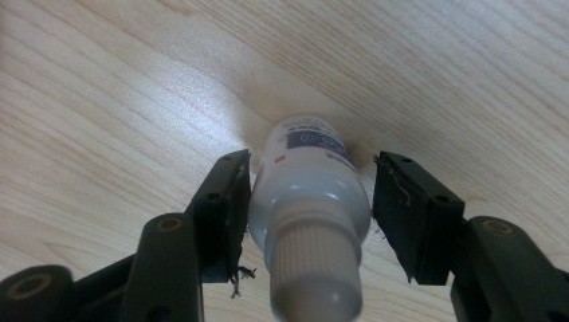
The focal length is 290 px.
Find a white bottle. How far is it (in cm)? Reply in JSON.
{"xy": [309, 205], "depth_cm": 6.3}
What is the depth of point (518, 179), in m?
0.120
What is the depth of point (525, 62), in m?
0.102
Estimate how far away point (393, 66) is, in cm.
10.4
